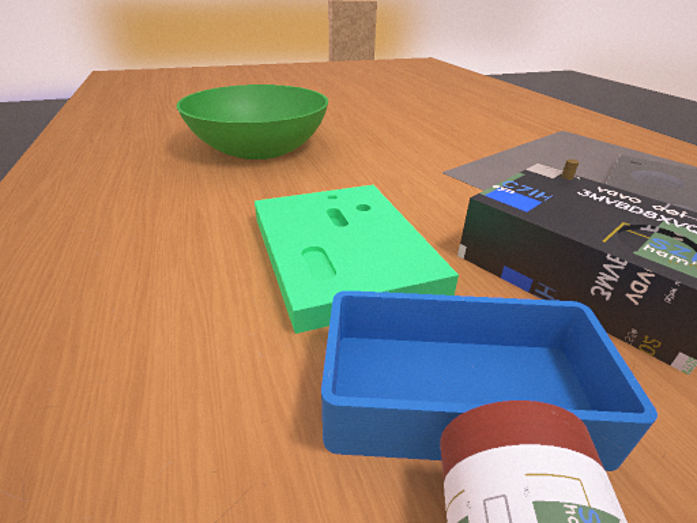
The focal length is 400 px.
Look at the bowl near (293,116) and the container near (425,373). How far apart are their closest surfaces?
22.5 centimeters

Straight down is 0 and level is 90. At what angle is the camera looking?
55 deg

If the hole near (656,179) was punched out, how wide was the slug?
4.2 centimeters

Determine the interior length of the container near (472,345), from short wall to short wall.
11.4 centimeters

